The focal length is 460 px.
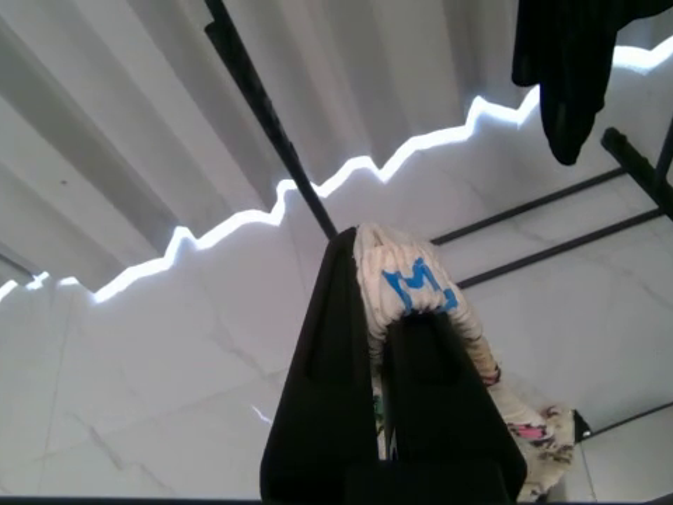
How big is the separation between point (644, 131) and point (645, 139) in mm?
28

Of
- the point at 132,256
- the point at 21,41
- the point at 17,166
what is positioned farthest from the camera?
the point at 132,256

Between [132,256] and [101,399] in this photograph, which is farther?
[132,256]

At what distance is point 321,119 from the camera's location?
4.432 ft

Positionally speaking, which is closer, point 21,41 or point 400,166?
point 21,41

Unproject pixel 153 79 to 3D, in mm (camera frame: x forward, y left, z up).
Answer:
(1119, 457, 432)

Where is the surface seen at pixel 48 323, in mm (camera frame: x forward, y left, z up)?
(1429, 928, -228)

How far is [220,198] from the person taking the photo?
146.5 centimetres

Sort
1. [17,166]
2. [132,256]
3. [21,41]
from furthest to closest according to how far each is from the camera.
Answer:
[132,256], [17,166], [21,41]

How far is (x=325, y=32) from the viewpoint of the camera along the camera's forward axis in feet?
3.757

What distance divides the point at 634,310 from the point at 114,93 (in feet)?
4.215

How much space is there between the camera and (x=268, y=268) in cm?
127.8

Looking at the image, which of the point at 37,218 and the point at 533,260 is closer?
the point at 533,260

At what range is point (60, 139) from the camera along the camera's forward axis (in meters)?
1.155

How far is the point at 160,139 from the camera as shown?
1249mm

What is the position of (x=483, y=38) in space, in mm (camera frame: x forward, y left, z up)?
(1250, -400, 586)

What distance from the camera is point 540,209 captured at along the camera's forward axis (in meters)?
1.127

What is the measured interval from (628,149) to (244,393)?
1098 mm

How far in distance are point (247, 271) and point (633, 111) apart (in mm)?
1114

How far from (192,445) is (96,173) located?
0.781 metres

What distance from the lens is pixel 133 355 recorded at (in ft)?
4.136

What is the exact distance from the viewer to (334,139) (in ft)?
4.617

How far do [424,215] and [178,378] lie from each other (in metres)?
0.776
